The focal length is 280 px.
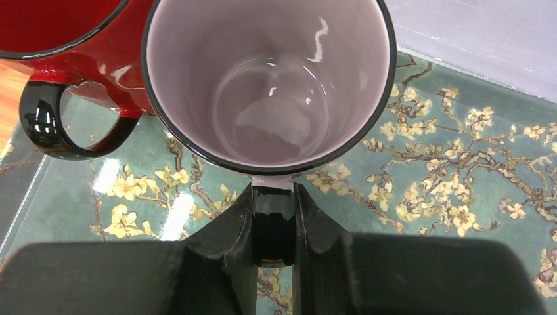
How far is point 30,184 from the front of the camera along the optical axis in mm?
183

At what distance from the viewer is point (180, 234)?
0.17m

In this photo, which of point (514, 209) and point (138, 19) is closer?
point (138, 19)

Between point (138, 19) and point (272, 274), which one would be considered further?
point (272, 274)

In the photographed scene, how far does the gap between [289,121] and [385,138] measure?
0.230ft

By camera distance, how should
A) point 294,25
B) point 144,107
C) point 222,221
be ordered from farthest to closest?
point 144,107
point 294,25
point 222,221

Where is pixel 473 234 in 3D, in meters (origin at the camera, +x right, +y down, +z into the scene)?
(0.121, 0.048, 0.171)

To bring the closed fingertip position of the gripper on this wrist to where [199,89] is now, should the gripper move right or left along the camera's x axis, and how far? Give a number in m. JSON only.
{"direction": "left", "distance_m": 0.029}

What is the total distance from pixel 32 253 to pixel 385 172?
0.17 metres

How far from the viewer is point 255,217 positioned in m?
0.10

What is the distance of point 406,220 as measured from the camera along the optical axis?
0.567 ft

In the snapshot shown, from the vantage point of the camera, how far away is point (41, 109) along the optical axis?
0.11 m

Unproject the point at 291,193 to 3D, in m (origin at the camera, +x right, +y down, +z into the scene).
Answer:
(0.006, 0.014, 0.106)

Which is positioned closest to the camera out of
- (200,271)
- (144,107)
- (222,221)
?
(200,271)

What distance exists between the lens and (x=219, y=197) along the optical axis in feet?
0.58

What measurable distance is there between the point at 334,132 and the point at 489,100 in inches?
4.83

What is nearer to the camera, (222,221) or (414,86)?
(222,221)

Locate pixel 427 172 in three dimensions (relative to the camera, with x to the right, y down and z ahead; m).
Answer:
(0.096, 0.010, 0.176)

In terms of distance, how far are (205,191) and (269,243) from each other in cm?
8.7

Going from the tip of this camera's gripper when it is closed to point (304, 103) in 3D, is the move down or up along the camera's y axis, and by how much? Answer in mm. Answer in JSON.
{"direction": "up", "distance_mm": 45}

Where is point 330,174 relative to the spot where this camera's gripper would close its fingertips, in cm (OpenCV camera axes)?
(4.1, -0.6, 2.8)

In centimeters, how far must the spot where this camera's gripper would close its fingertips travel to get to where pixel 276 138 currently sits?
2.8

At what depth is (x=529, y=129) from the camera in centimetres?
17.8

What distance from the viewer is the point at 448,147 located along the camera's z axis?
178 mm

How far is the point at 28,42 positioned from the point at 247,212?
0.13 metres

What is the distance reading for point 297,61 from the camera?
14.2 centimetres
